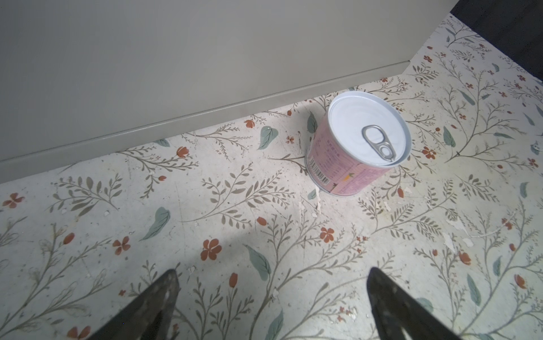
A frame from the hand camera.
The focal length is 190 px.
Find the gripper displacement, left-right and up-down in the camera view, that aligns it with the short round pink-labelled can at (361, 143). In inches, please. Leave out the unit. Count right and up as positive. +2.9, +1.5
I'm trying to aim at the white lid at (357, 110) — tell me the sideways and up/down shift. In inches, please. Leave out the unit. Positive means right and up. +3.1, +2.2
